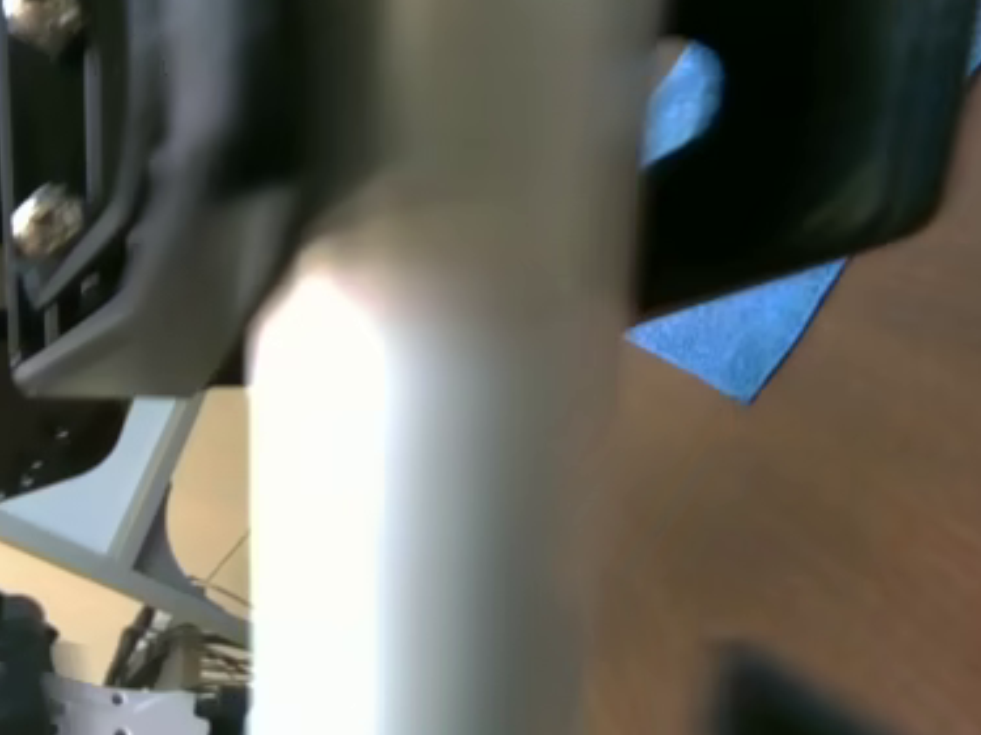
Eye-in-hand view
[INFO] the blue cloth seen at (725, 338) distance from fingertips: 0.415 meters
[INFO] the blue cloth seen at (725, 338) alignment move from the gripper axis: right 0.181 meters; down 0.124 meters
